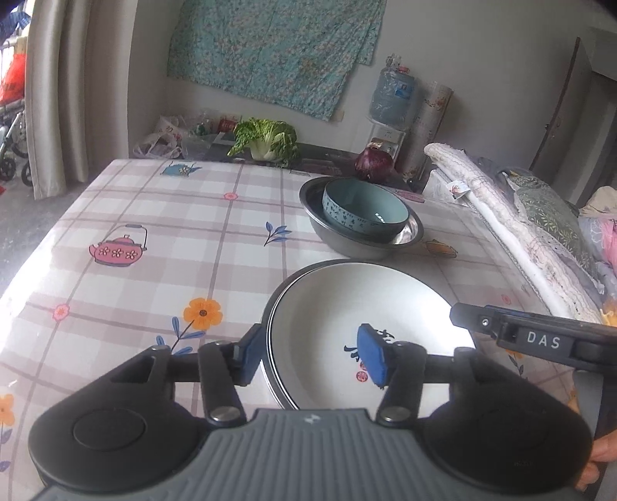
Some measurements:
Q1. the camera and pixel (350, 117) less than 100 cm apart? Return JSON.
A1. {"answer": false}

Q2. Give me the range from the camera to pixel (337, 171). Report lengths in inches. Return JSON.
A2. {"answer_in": 28.2}

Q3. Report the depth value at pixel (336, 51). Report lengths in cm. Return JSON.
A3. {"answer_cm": 159.6}

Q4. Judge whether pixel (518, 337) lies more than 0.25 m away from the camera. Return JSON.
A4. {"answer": false}

